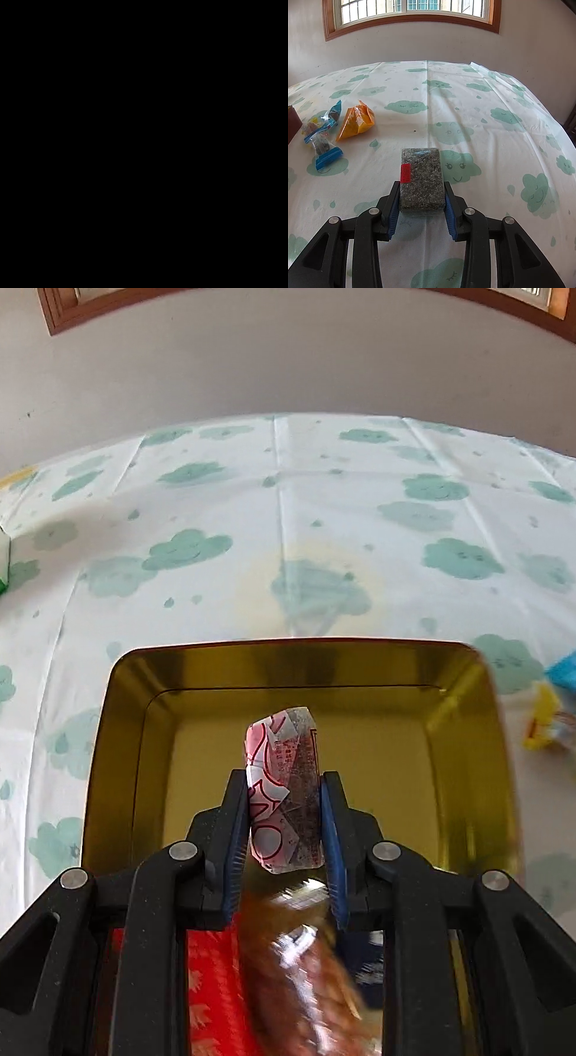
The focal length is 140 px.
<question>Depth reading at the small red label at 406,174?</question>
<answer>In camera coordinates, the small red label at 406,174 has a depth of 10.9 cm.</answer>
<question>Looking at this photo, what's the depth of the orange packet at 356,122?</question>
<answer>Looking through the camera, the orange packet at 356,122 is about 15.8 cm away.</answer>
<question>The surface at 430,122 vs the speckled grey-black block at 420,177: is the first one nearer the camera?</question>
<answer>no</answer>
<question>Between the surface at 375,131 and the surface at 403,238, what's closest to the camera?</question>
<answer>Between the surface at 403,238 and the surface at 375,131, the nearer to the camera turns out to be the surface at 403,238.</answer>
<question>please estimate depth for the surface at 512,114</question>
<answer>Seen from the camera, the surface at 512,114 lies at a depth of 23.8 cm.</answer>
<question>So how far away from us is the surface at 535,177 in this picture?</question>
<answer>The distance from the camera to the surface at 535,177 comes out to 14.2 cm.</answer>
<question>Check whether the distance from the camera to the surface at 344,61 is below 60 cm.</question>
<answer>no</answer>
<question>Tell me the distance between the speckled grey-black block at 420,177 and the surface at 344,61.</question>
<answer>The vector from the speckled grey-black block at 420,177 to the surface at 344,61 has a length of 140.1 cm.</answer>
